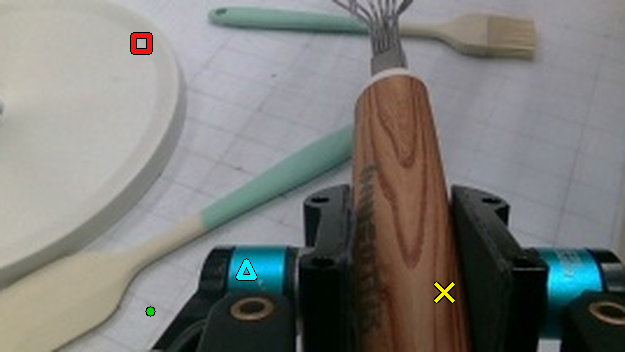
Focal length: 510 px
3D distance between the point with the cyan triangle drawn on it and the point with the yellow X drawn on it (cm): 3
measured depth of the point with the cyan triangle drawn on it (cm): 8
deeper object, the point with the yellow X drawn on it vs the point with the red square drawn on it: point with the red square drawn on it
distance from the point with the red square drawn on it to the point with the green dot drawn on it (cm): 17
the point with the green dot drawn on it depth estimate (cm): 22
